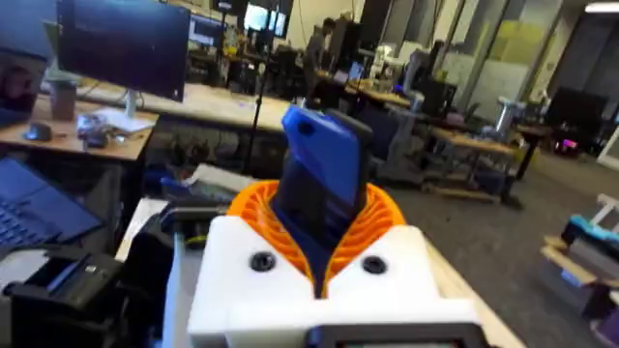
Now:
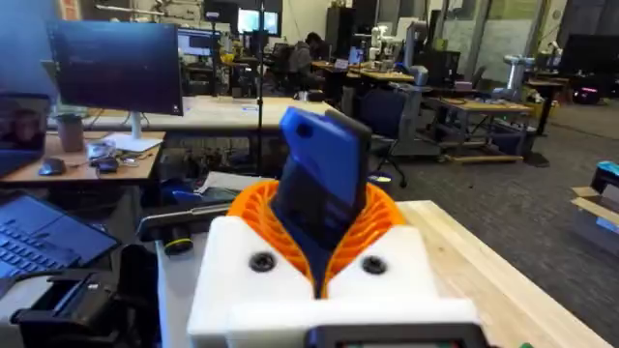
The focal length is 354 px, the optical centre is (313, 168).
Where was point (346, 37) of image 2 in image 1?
[350, 51]
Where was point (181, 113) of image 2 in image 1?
[180, 99]
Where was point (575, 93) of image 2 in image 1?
[557, 144]
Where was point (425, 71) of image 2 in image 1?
[421, 98]
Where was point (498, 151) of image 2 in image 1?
[478, 188]
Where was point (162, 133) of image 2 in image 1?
[156, 116]
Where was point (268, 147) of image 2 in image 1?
[258, 147]
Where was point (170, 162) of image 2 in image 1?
[157, 147]
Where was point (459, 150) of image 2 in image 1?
[442, 182]
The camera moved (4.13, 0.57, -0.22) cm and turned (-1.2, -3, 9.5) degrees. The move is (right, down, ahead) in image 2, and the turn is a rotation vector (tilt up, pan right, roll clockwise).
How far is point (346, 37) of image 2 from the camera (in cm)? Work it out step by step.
Match in image 1: (350, 51)
Lens distortion: small
With the camera's turn undone = (350, 51) rotated by (1.2, 3, -9.5) degrees = (348, 36)
Disparity in x = 348 - 346 = 2 px, too small to triangulate
Depth ≈ 627.1 cm
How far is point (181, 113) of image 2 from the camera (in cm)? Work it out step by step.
Match in image 1: (180, 99)
Lens distortion: small
With the camera's turn undone = (180, 99) rotated by (1.2, 3, -9.5) degrees = (190, 114)
Disparity in x = 190 - 181 = 9 px, too small to triangulate
Depth ≈ 154.0 cm
